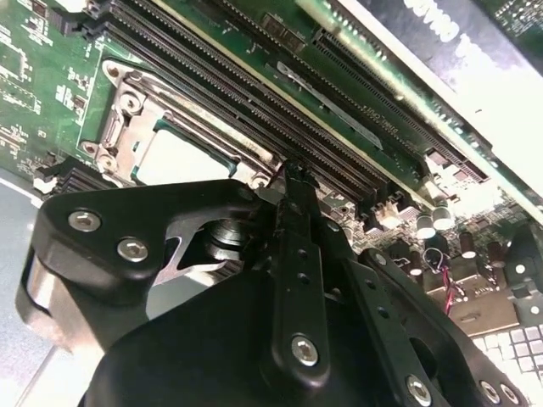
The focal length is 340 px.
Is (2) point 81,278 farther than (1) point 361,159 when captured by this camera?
No

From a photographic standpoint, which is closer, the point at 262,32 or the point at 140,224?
the point at 140,224

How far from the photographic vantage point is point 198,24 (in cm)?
9.1

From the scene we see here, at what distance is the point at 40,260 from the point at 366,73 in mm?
106

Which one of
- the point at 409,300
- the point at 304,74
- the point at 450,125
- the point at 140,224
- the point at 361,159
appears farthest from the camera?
the point at 361,159

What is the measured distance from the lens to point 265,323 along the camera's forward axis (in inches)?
2.73

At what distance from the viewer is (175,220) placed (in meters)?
0.085

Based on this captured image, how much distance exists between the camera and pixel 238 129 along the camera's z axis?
0.150 m

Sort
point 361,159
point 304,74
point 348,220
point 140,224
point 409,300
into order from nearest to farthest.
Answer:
point 140,224, point 409,300, point 304,74, point 361,159, point 348,220

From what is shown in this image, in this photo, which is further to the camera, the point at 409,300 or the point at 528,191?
the point at 409,300

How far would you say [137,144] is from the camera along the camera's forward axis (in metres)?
0.162

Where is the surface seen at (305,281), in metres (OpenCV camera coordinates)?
(0.009, 0.019, 0.082)

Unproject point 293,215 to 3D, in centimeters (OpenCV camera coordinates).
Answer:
(0.8, 0.5, 11.2)

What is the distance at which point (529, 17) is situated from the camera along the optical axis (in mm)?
99

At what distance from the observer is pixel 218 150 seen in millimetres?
157

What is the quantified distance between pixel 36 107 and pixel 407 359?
194 mm

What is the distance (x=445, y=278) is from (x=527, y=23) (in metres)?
0.111

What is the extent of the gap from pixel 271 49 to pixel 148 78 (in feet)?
0.183

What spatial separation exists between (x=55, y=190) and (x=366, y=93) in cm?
17.6

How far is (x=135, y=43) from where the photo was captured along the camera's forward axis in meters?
0.129

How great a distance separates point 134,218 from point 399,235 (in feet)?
0.473

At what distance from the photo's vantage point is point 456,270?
0.179 m

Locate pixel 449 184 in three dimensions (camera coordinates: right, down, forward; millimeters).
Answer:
(80, -8, 150)
